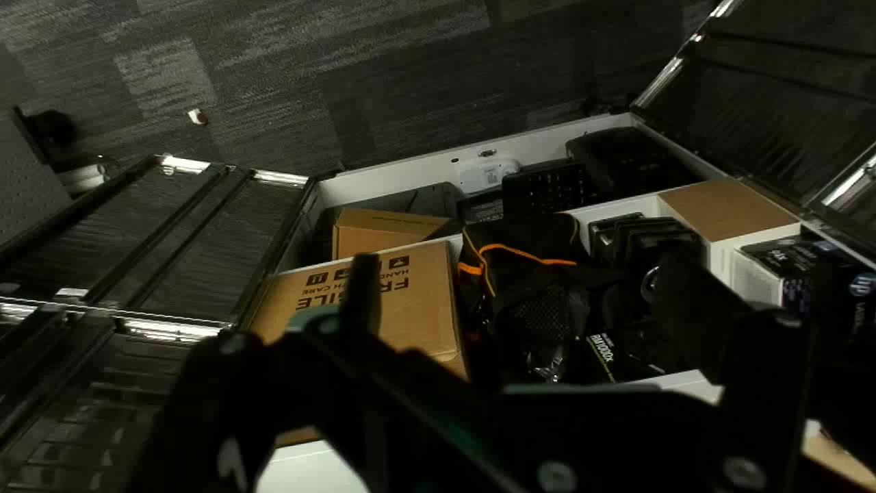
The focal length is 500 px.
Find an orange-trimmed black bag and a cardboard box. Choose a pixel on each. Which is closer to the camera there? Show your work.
Orange-trimmed black bag: pixel (530, 283), depth: about 68.2 cm
Cardboard box: pixel (369, 230), depth: about 96.6 cm
Depths: 68.2 < 96.6
Answer: orange-trimmed black bag
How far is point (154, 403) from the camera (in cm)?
59.2
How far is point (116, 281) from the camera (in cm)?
75.5
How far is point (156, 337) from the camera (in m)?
0.697
